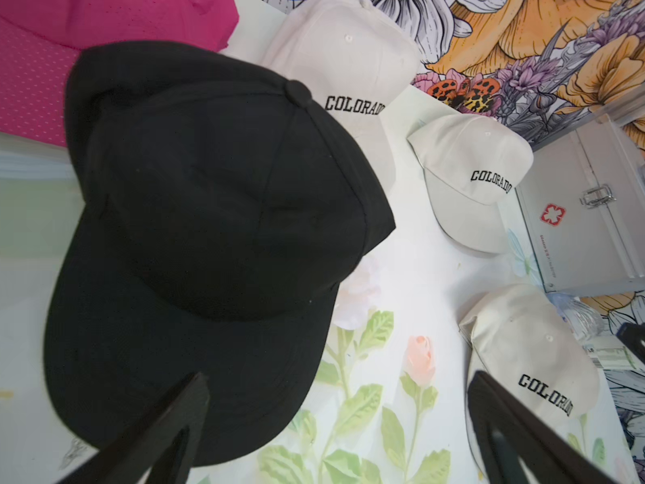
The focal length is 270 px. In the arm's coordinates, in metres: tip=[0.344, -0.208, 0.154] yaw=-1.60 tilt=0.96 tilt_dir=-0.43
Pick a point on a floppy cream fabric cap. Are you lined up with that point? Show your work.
Floppy cream fabric cap: pixel (474, 155)
Going straight down, the gripper lands at: (262, 371)
Gap right in the picture ≈ 0.293 m
Gap up in the picture ≈ 0.272 m
Picture right, in the arm's axes = (cos(yaw), sin(yaw)) = (cos(-1.60), sin(-1.60)) = (-0.029, -1.000)
Picture up, in the arm's axes = (-sin(yaw), cos(yaw)) = (1.000, -0.029)
Move = gap right * picture right + gap up * picture up = 0.293 * (-0.029, -1.000) + 0.272 * (1.000, -0.029) = (0.264, -0.301) m
New position = tip + move = (0.344, -0.208) + (0.264, -0.301) = (0.608, -0.509) m
Length of the move = sqrt(0.264^2 + (-0.301)^2) = 0.400 m
Lined up (within 0.02 m)? 0.400 >= 0.02, so no
